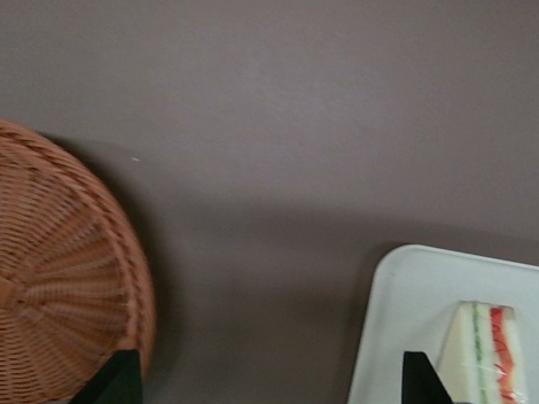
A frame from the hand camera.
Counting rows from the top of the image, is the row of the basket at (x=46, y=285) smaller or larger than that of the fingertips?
smaller
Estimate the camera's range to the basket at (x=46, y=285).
roughly 38.1 centimetres
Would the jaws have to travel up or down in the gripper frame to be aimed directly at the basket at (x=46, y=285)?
down
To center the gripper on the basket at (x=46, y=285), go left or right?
left
